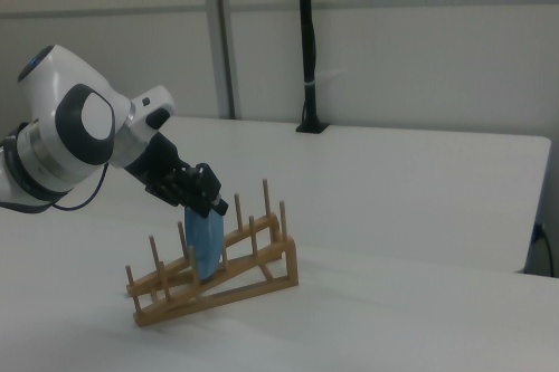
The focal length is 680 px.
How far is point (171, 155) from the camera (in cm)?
98.0
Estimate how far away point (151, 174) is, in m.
0.976
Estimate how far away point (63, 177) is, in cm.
85.1
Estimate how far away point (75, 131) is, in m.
0.818
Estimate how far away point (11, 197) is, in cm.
87.1
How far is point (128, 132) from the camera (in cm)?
92.5
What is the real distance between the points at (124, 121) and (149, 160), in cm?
6.9
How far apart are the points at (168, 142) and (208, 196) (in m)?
0.100
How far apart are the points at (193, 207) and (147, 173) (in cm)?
12.9
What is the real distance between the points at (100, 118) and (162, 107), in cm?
10.9
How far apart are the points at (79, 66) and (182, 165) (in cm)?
20.4
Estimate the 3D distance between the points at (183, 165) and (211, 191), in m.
0.056
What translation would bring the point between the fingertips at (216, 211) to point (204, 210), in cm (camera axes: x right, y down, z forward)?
-2.0, -0.3, 1.0
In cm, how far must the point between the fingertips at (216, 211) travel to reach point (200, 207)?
2.7
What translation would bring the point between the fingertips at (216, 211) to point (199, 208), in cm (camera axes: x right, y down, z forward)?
-2.7, -0.6, 0.4
